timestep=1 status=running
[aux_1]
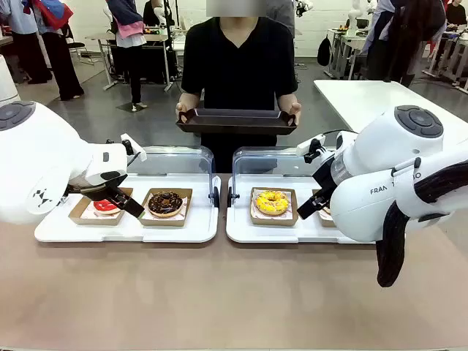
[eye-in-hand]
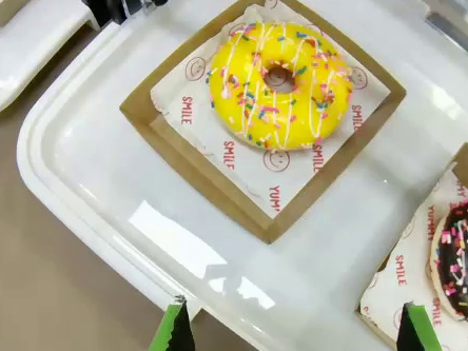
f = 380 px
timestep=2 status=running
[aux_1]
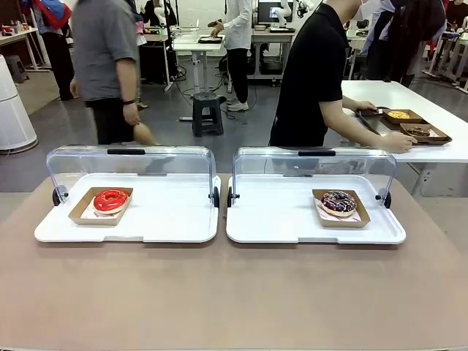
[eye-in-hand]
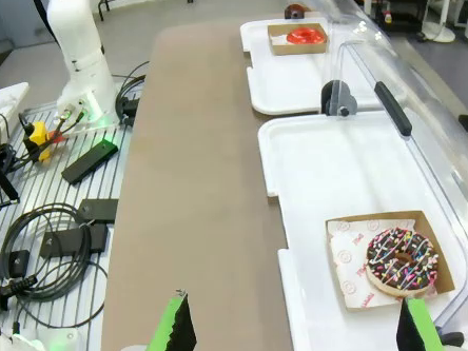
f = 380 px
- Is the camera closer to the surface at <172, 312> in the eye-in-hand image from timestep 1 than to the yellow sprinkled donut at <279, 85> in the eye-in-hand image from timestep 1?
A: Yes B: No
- A
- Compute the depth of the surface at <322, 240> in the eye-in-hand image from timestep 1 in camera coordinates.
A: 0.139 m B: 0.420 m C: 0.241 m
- C
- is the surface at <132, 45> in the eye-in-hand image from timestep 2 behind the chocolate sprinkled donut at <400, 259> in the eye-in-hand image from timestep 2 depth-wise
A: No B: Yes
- B
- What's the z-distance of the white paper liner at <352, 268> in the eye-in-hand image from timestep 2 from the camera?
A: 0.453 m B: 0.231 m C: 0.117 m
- A
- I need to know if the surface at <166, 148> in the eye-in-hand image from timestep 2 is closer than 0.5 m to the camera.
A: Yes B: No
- B
